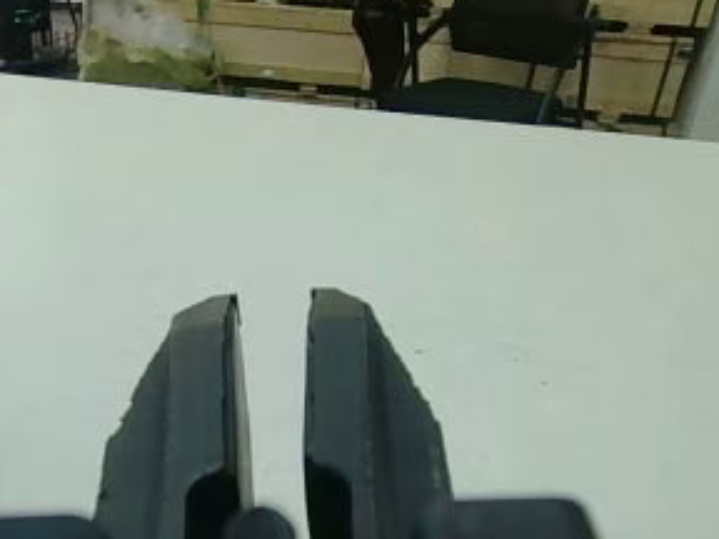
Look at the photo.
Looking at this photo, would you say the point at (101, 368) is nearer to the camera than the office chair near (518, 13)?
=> Yep
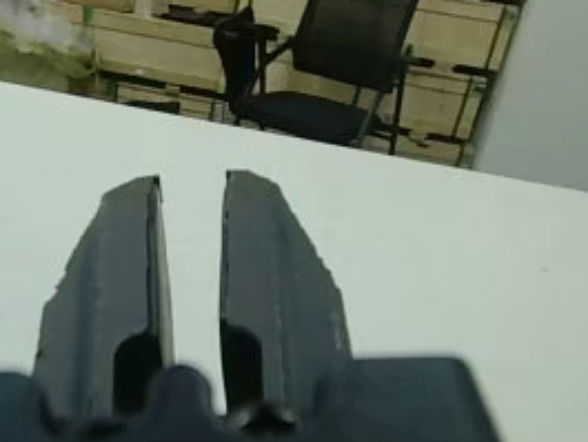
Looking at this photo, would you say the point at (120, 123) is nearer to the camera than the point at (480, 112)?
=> Yep
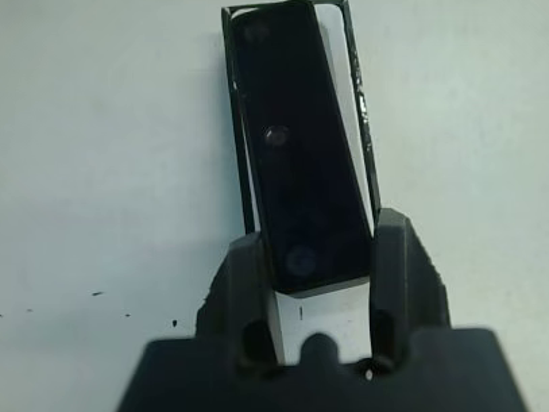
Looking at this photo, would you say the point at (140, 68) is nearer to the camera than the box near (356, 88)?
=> Nope
